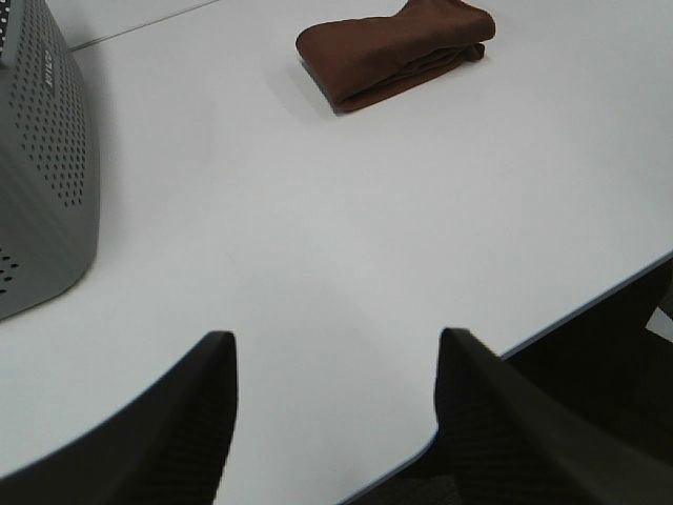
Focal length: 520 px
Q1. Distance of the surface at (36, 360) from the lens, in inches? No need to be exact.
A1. Around 16 inches

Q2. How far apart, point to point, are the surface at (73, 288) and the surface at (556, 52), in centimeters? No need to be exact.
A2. Around 53 centimeters

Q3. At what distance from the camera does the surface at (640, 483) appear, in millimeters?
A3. Around 63 millimeters

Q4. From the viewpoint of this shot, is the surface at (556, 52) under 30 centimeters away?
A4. No

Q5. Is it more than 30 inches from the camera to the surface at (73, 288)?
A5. No

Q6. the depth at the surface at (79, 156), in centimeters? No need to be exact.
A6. Around 46 centimeters

